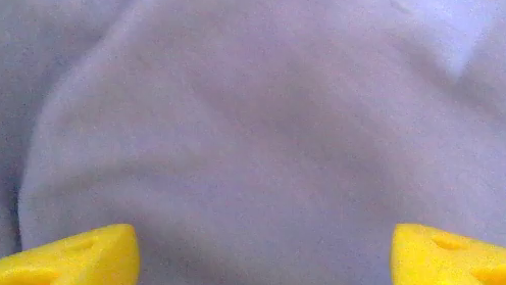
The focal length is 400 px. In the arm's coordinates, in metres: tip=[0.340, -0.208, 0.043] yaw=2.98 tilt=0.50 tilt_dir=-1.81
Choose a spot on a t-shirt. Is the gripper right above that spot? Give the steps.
T-shirt: pixel (276, 73)
Where the gripper would land: (259, 217)
Gap right in the picture ~ 0.006 m
Gap up in the picture ~ 0.043 m
Picture right, in the arm's axes = (cos(yaw), sin(yaw)) = (cos(2.98), sin(2.98)) = (-0.987, 0.161)
Picture up, in the arm's axes = (-sin(yaw), cos(yaw)) = (-0.161, -0.987)
Move = gap right * picture right + gap up * picture up = 0.006 * (-0.987, 0.161) + 0.043 * (-0.161, -0.987) = (-0.013, -0.041) m
New position = tip + move = (0.340, -0.208) + (-0.013, -0.041) = (0.327, -0.249) m
Length of the move = sqrt((-0.013)**2 + (-0.041)**2) = 0.043 m
Lined up (within 0.02 m)? 0.043 >= 0.02, so no
